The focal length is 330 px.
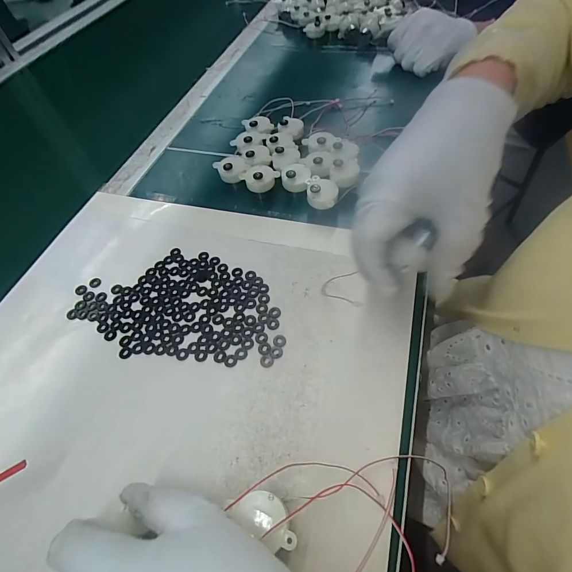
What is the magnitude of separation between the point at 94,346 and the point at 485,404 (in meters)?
0.329

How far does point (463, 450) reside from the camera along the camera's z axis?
0.275m

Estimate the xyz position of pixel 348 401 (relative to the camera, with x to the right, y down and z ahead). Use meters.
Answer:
(0.047, 0.087, 0.249)

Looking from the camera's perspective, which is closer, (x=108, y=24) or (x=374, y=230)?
(x=374, y=230)

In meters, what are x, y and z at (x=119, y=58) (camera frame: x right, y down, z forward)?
(-0.466, -0.635, 0.931)

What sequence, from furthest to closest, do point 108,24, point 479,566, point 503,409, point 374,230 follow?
point 108,24 → point 479,566 → point 503,409 → point 374,230

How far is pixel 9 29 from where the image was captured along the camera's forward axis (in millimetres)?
899

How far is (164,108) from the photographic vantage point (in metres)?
1.138

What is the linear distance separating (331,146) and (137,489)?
1.175 ft

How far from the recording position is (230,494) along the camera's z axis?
22.1cm

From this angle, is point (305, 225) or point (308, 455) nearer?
point (308, 455)

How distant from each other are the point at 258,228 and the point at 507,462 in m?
0.281

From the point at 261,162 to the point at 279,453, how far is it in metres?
0.294

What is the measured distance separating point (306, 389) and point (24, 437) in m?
0.215

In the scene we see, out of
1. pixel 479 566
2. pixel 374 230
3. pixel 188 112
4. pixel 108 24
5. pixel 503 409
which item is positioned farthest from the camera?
pixel 108 24

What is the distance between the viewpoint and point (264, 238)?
0.344 metres

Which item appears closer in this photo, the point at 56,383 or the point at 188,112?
the point at 56,383

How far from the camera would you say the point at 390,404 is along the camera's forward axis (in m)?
0.247

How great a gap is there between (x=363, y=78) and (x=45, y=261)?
49.1 cm

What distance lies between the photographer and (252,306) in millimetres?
300

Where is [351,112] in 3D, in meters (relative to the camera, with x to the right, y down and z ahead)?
(0.089, -0.238, 0.457)

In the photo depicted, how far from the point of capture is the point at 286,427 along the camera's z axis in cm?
24.1

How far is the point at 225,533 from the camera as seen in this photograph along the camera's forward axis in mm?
161
